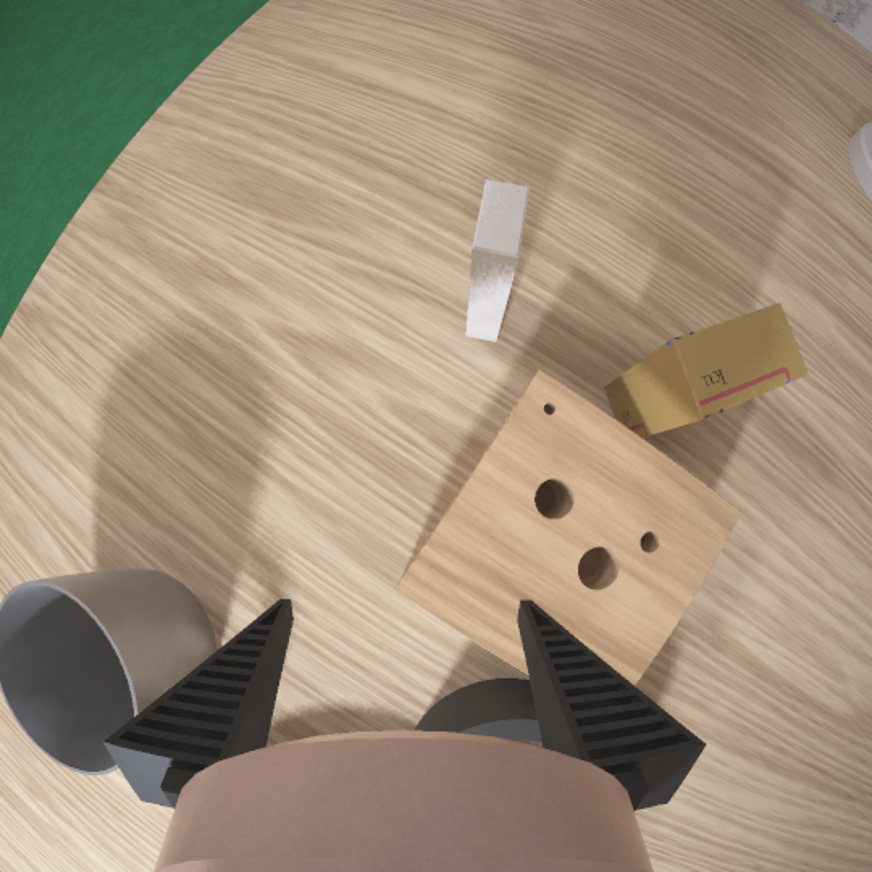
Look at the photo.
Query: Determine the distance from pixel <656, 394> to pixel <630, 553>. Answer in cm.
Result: 6.4
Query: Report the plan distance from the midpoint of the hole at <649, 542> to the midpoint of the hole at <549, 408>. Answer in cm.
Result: 6.9
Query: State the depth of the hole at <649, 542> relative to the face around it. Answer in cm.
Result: 1.7
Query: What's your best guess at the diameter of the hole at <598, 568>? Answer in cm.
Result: 1.8
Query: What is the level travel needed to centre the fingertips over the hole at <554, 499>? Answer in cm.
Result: 6.2
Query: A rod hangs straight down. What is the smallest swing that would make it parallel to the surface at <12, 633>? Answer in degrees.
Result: 1
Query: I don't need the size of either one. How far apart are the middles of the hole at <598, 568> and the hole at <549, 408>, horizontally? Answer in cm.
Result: 6.8
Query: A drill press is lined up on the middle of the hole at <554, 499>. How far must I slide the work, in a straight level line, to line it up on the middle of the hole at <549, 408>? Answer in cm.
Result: 3.6
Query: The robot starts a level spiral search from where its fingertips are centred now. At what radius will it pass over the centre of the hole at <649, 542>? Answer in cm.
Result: 9.5
